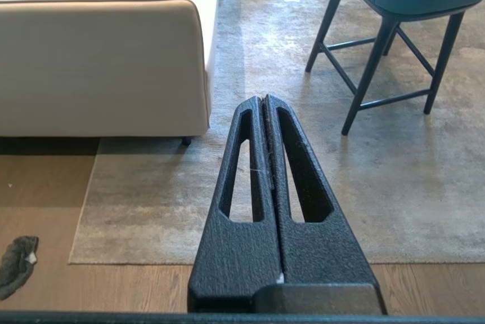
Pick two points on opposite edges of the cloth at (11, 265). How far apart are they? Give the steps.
Physical size ≈ 11.2 cm
Opposite edges: (0, 261), (32, 274)
Apparent size = sqrt((32 - 0)^2 + (274 - 261)^2) = 35 px
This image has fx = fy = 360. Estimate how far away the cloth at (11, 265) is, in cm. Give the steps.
Depth = focal length * physical size / apparent size = 360 * 11.2 / 35 = 115.2 cm
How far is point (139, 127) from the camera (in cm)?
119.5
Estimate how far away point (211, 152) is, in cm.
135.9
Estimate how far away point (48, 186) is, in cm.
128.4
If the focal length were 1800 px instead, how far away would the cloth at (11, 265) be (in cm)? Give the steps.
Depth = focal length * physical size / apparent size = 1800 * 11.2 / 35 = 576.0 cm
